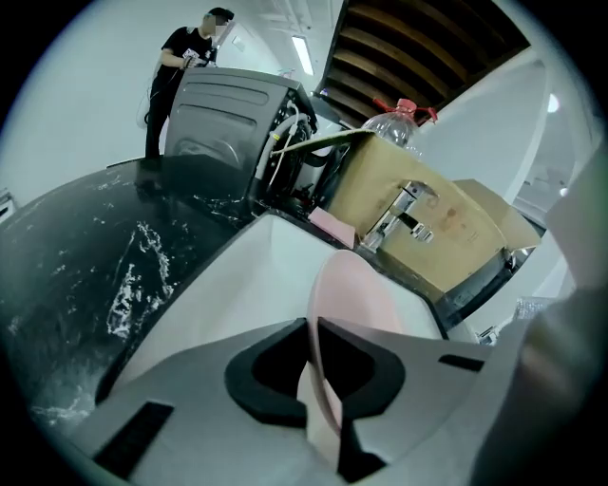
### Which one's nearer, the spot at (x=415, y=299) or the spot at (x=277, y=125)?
The spot at (x=415, y=299).

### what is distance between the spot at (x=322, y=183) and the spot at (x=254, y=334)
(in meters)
1.366 metres.

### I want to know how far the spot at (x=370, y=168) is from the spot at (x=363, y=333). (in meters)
0.322 metres.

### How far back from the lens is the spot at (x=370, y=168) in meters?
0.279 metres.

